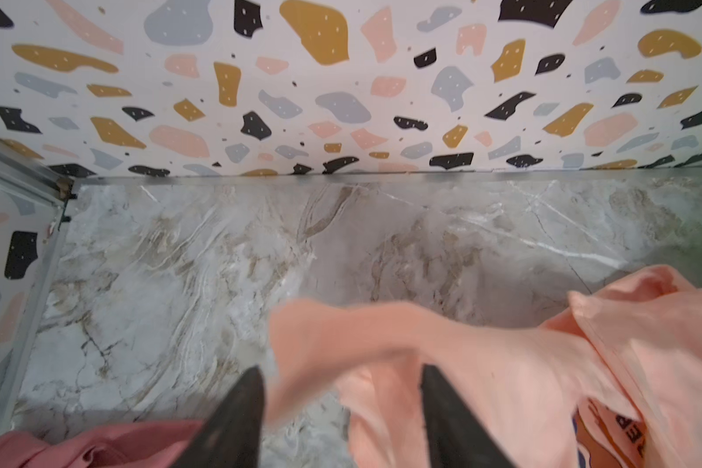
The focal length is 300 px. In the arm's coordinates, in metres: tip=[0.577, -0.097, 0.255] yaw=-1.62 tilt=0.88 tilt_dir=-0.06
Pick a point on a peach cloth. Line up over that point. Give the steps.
Peach cloth: at (627, 367)
Going straight down, the gripper lands at: (340, 365)
Error right in the picture ~ 0.203 m
Error up in the picture ~ -0.001 m
Picture right, in the arm's axes = (cos(yaw), sin(yaw)) = (cos(-1.62), sin(-1.62)) = (-0.049, -0.999)
Picture up, in the arm's axes = (-sin(yaw), cos(yaw)) = (0.999, -0.049)
Move = error right * picture right + error up * picture up = 0.203 * (-0.049, -0.999) + (-0.001) * (0.999, -0.049) = (-0.011, -0.203) m
Goal = tip + move = (0.577, -0.097) + (-0.011, -0.203) = (0.566, -0.300) m
Distance to move = sqrt((-0.011)**2 + (-0.203)**2) = 0.203 m
Lined up before moving (within 0.02 m)? 0.203 >= 0.02, so no
